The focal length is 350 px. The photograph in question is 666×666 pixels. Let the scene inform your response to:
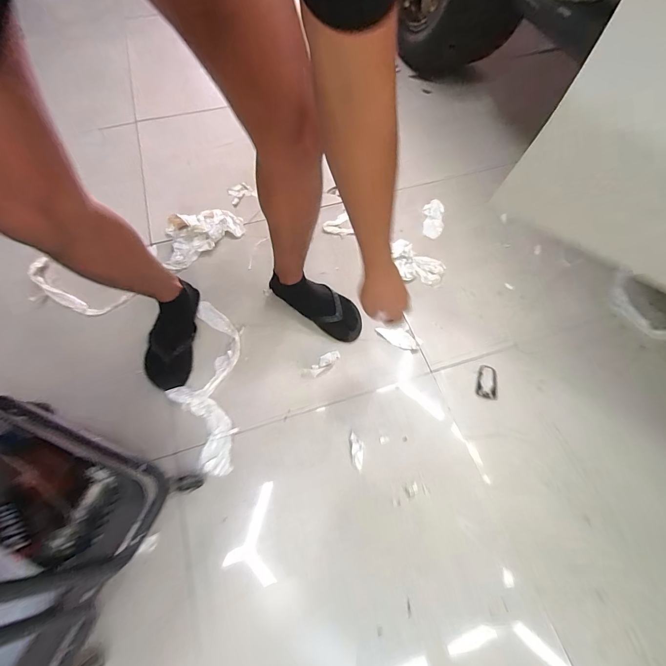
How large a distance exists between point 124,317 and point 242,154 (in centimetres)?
70.1

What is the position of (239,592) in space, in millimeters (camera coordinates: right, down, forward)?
(-175, 486, 660)

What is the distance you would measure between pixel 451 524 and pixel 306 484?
0.298 meters

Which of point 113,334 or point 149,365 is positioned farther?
point 113,334

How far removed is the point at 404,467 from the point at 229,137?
122.4 cm

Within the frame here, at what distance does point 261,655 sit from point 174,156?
1.374 m

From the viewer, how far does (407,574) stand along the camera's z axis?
25.79 inches

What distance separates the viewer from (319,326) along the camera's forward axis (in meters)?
0.883

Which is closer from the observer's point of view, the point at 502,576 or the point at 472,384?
the point at 502,576

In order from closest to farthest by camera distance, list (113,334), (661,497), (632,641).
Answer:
(632,641), (661,497), (113,334)

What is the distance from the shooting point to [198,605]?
2.115ft

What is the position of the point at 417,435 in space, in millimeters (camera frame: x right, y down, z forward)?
(186, 225, 771)

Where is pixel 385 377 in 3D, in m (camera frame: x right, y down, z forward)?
(0.123, 0.105, 0.835)

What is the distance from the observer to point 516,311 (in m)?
0.946

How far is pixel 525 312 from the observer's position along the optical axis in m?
0.941

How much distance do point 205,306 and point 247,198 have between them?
42.2cm

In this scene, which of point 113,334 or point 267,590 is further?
point 113,334

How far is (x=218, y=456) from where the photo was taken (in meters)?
0.751

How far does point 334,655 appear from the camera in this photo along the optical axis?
611 millimetres

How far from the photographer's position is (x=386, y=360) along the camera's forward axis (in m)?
0.853

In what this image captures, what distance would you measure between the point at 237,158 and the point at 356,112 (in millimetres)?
1078

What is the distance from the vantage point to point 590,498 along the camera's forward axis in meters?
0.730

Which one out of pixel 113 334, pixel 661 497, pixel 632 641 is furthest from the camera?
pixel 113 334
